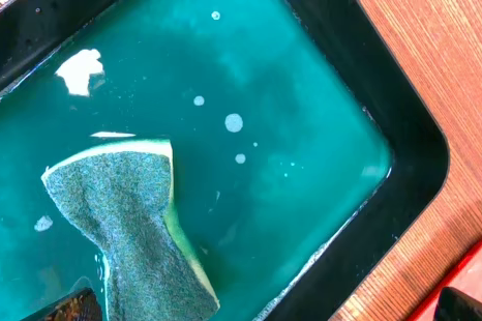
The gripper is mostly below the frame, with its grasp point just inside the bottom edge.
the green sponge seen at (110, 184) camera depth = 14.2 cm
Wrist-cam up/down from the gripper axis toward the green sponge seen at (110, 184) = up
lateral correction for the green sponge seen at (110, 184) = left by 6.6 cm
